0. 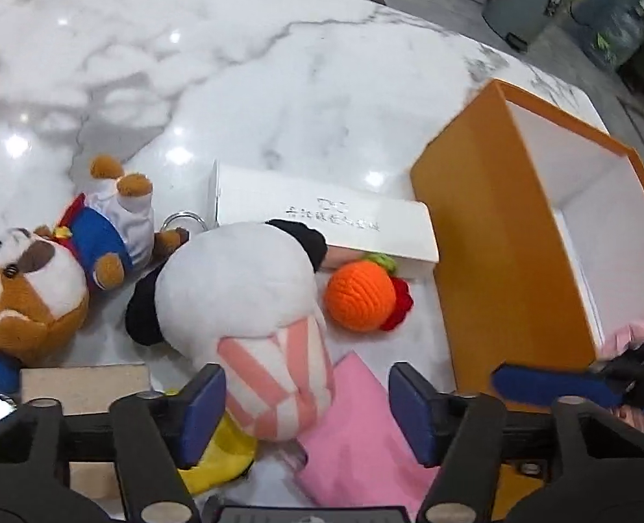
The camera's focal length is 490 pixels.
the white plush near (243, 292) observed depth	19.9 centimetres
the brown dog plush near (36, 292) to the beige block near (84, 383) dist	4.3 centimetres
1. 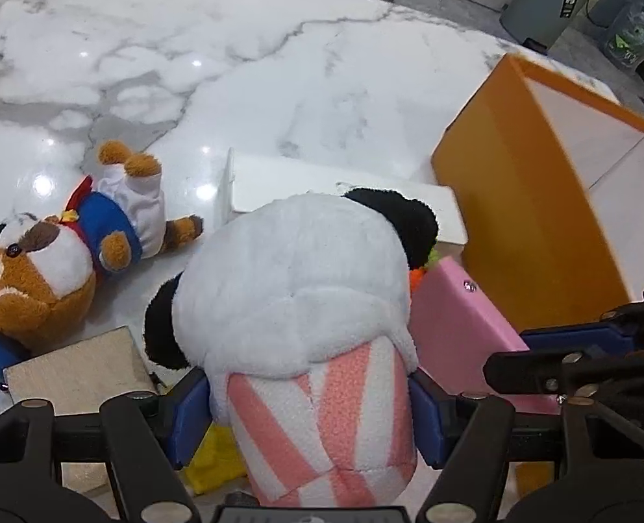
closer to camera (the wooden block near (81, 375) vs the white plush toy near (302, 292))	the white plush toy
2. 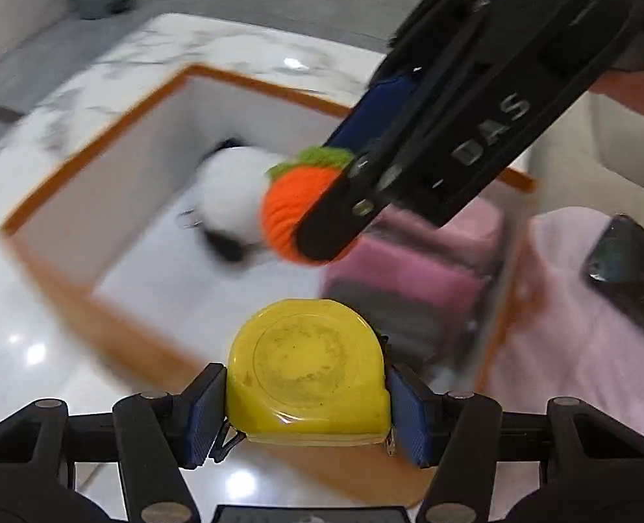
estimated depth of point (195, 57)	58.2 centimetres
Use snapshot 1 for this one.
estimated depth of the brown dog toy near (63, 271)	17.8 centimetres
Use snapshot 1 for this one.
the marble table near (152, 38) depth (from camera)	34.6 centimetres
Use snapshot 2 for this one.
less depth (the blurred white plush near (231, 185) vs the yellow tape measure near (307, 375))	the yellow tape measure
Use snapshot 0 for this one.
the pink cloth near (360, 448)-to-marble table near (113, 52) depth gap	7.7 centimetres
